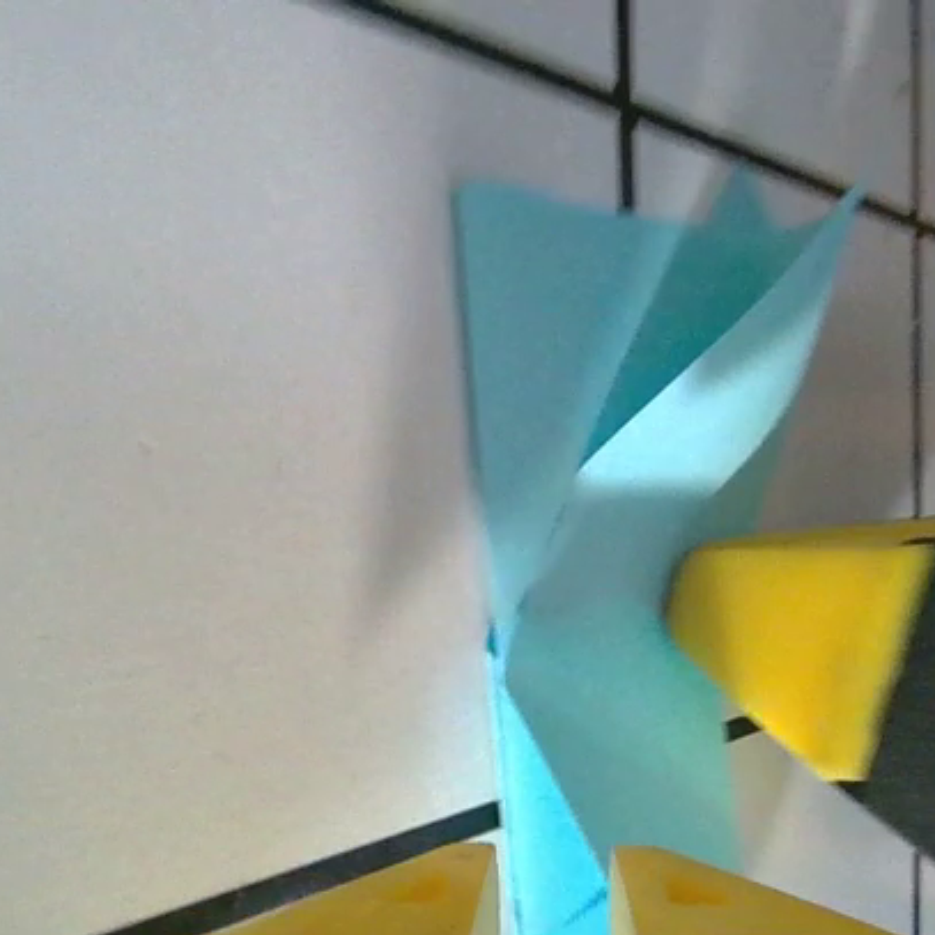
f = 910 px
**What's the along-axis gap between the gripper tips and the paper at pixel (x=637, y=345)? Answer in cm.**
7.0 cm

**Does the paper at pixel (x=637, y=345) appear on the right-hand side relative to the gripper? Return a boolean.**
true

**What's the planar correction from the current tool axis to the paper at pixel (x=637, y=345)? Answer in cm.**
right: 1.3 cm and up: 3.9 cm

